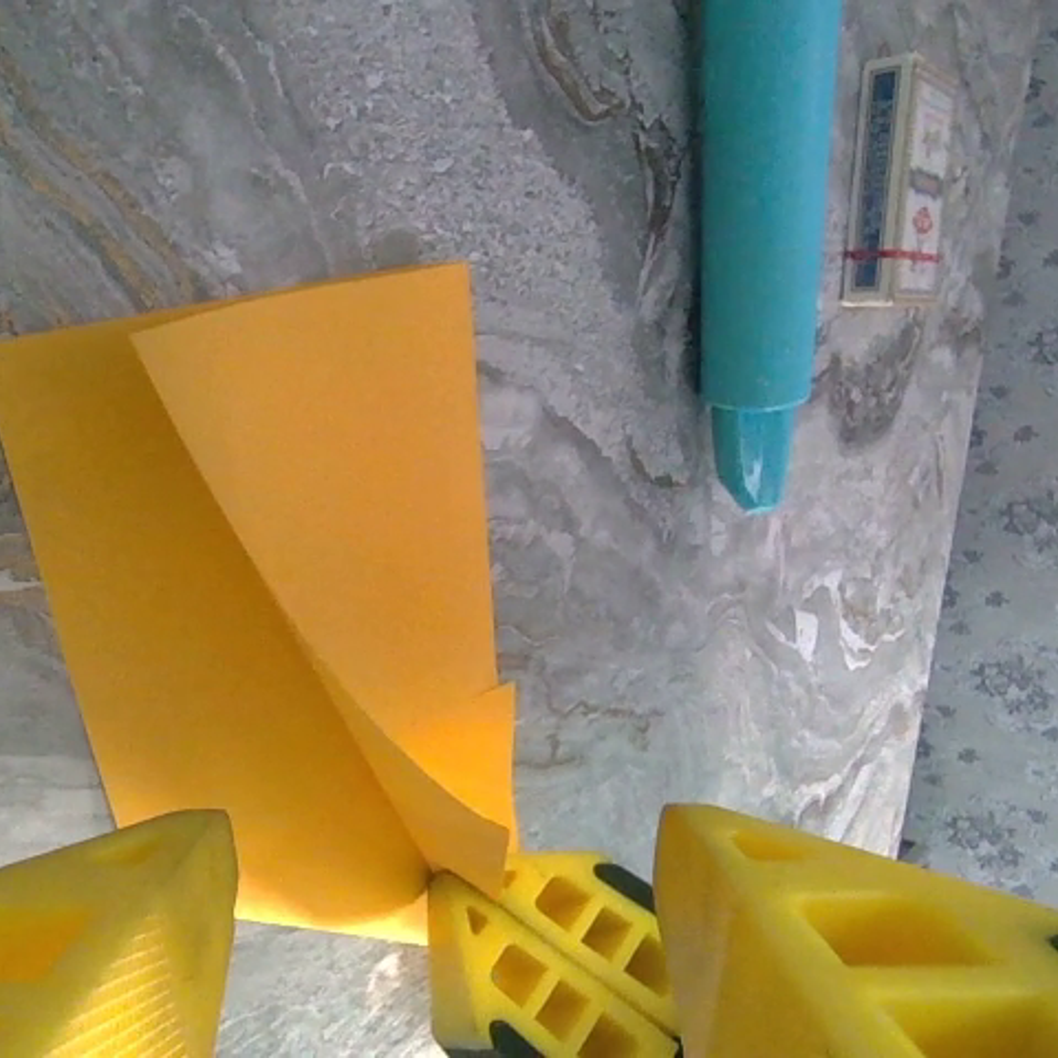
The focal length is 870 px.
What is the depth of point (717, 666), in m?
0.317
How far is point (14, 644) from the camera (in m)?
0.132
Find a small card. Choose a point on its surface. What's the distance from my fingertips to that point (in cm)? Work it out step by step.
Where the fingertips would meet: at (441, 855), depth ≈ 9.3 cm
Small card: at (898, 148), depth ≈ 32.3 cm
Ahead = object depth - fingertip depth = 32.3 - 9.3 = 23.0 cm
Right of the fingertips ≈ 17.6 cm
Down from the fingertips ≈ -17.9 cm
Total distance = √(ahead² + right² + down²) = √(23.0² + 17.6² + (-17.9)²) = 34.0 cm
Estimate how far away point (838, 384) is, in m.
0.358
